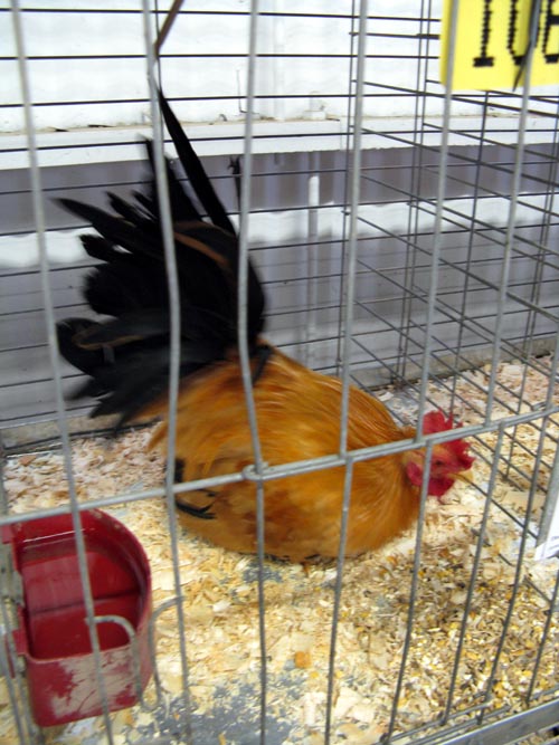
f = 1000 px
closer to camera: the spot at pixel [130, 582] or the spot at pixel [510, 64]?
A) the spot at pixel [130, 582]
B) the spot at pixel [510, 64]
B
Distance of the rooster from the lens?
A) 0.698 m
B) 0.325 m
A
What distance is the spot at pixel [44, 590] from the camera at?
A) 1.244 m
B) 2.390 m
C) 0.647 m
C
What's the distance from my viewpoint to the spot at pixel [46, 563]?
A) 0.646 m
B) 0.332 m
A
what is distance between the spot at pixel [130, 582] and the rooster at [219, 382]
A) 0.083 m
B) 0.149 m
B
